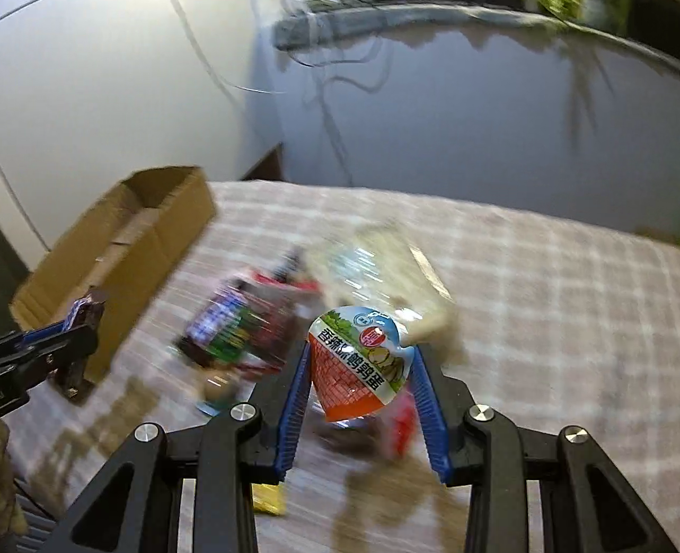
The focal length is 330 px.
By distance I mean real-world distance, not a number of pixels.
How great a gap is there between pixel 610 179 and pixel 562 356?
614mm

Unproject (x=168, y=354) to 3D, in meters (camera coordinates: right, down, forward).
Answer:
(-0.141, 0.065, 0.237)

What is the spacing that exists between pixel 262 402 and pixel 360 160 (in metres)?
0.75

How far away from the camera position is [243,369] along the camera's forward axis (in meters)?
0.22

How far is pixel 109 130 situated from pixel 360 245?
1.420ft

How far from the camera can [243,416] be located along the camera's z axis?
0.08 m

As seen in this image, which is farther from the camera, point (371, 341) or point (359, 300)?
point (359, 300)

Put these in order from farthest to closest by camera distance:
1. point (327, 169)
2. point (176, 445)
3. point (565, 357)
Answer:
1. point (327, 169)
2. point (565, 357)
3. point (176, 445)

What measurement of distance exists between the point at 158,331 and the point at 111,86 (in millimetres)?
388

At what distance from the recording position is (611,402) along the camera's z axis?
15.0 cm

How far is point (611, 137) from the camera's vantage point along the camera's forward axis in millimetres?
454

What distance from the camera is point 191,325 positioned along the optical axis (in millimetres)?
228

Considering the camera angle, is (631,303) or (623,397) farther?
(631,303)

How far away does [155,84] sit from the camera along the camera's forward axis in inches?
16.27

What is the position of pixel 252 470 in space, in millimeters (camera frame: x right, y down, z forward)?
(-22, 47, 67)

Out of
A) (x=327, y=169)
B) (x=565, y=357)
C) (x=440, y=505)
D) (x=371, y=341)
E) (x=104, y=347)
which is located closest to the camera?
(x=371, y=341)

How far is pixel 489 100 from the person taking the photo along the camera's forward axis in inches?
21.18

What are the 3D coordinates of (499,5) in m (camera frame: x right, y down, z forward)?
(0.357, -0.625, 0.486)

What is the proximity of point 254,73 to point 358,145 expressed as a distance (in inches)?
12.09

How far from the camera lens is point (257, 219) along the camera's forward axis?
1.125 ft

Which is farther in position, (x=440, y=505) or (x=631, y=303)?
(x=631, y=303)

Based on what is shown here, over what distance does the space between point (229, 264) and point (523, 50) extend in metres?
0.62

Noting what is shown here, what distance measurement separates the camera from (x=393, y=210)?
1.049ft
